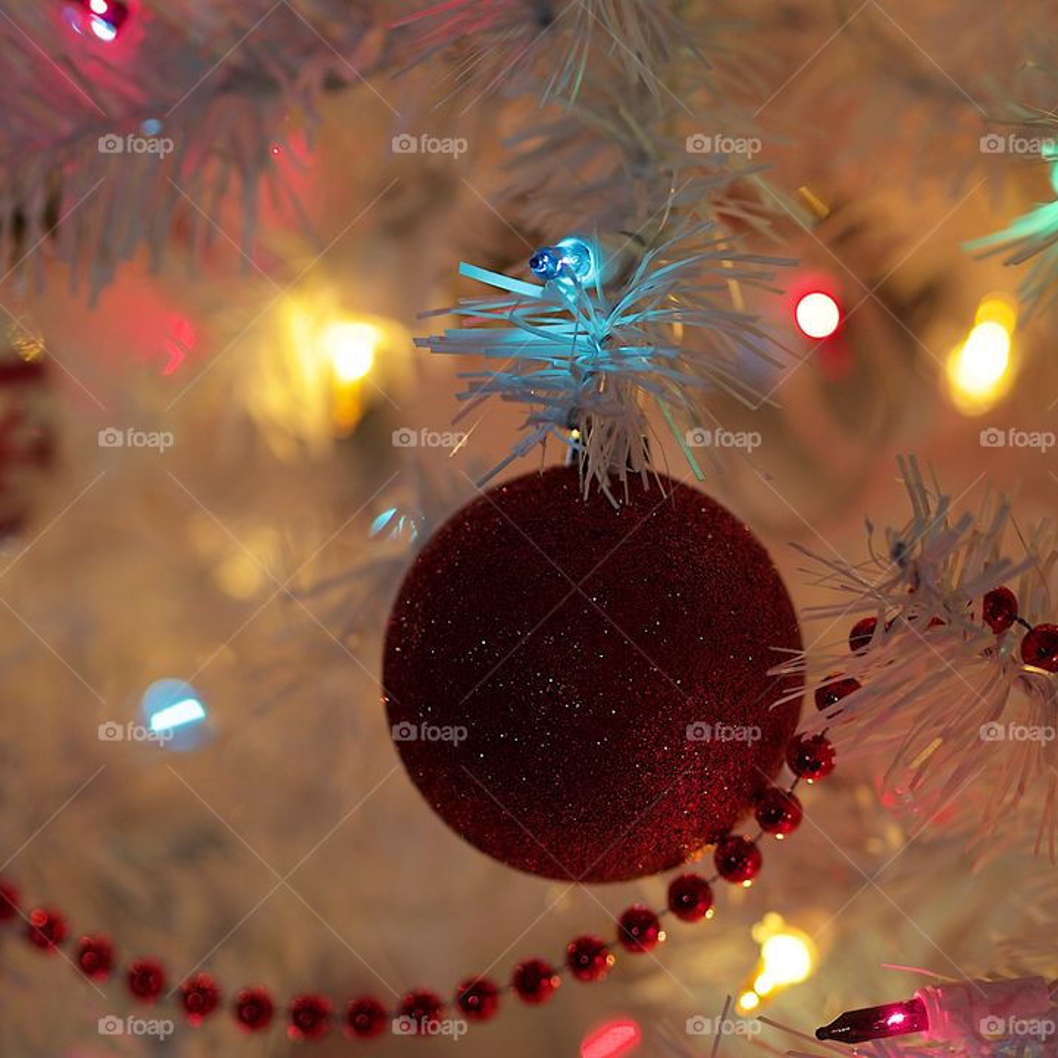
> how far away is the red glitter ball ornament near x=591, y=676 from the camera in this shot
27.7cm.
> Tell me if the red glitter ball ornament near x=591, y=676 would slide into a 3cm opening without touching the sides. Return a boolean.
False
